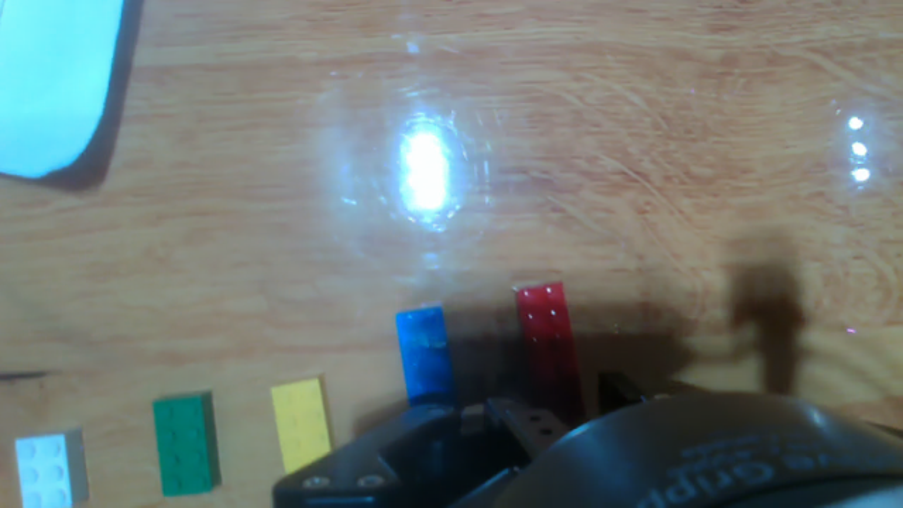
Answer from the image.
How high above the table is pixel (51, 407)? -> 0.0 in
